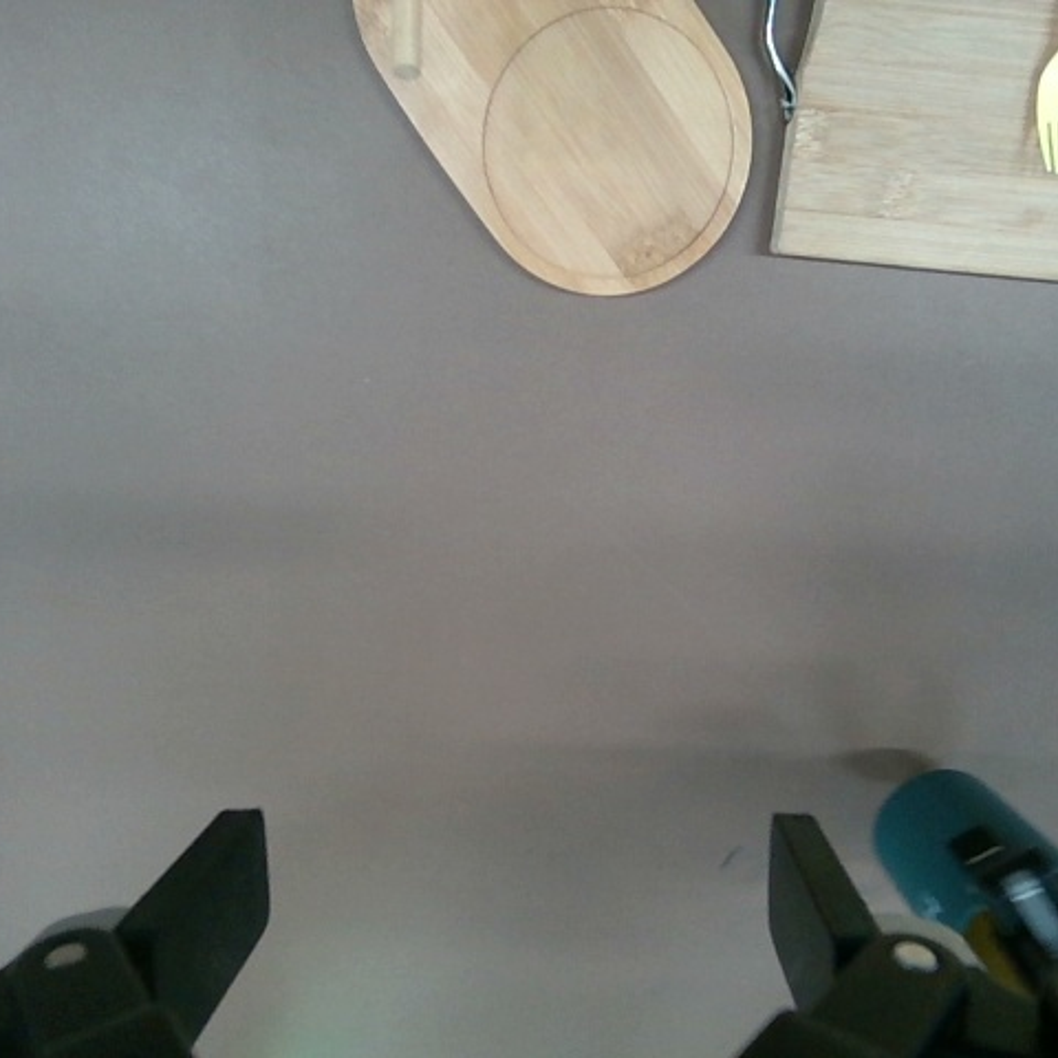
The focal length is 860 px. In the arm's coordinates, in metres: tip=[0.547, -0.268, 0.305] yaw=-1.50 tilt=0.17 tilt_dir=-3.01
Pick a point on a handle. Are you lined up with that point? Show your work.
Handle: at (411, 67)
Spot straight below the gripper: (545, 504)
Error right in the picture: about -0.057 m
Error up in the picture: about 0.214 m
Picture right, in the arm's axes = (cos(yaw), sin(yaw)) = (cos(-1.50), sin(-1.50)) = (0.071, -0.997)
Picture up, in the arm's axes = (-sin(yaw), cos(yaw)) = (0.997, 0.071)
Move = error right * picture right + error up * picture up = -0.057 * (0.071, -0.997) + 0.214 * (0.997, 0.071) = (0.209, 0.072) m
Target = tip + move = (0.547, -0.268) + (0.209, 0.072) = (0.756, -0.196) m
Distance to move = sqrt(0.209^2 + 0.072^2) = 0.221 m
Lined up (within 0.02 m)? 0.221 >= 0.02, so no
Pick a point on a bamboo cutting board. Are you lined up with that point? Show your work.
Bamboo cutting board: at (587, 122)
Spot straight below the gripper: (545, 504)
Error right in the picture: about 0.024 m
Error up in the picture: about 0.189 m
Picture right, in the arm's axes = (cos(yaw), sin(yaw)) = (cos(-1.50), sin(-1.50)) = (0.071, -0.997)
Picture up, in the arm's axes = (-sin(yaw), cos(yaw)) = (0.997, 0.071)
Move = error right * picture right + error up * picture up = 0.024 * (0.071, -0.997) + 0.189 * (0.997, 0.071) = (0.190, -0.011) m
Target = tip + move = (0.547, -0.268) + (0.190, -0.011) = (0.737, -0.279) m
Distance to move = sqrt(0.190^2 + (-0.011)^2) = 0.190 m
Lined up (within 0.02 m)? 0.190 >= 0.02, so no
